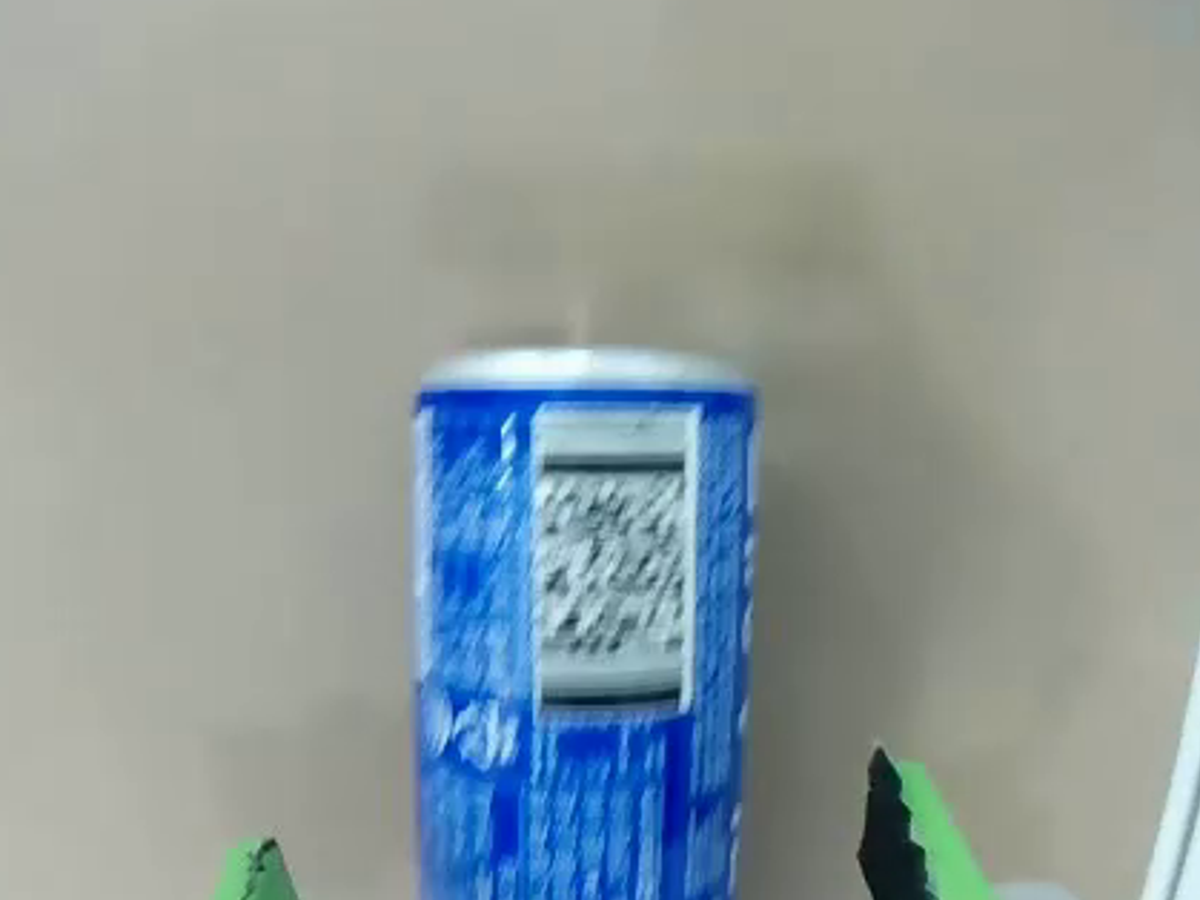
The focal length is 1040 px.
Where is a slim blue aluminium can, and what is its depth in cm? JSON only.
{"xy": [585, 477], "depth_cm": 13.1}
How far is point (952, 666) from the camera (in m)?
0.183
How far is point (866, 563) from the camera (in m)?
0.181
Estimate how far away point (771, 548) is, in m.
0.182
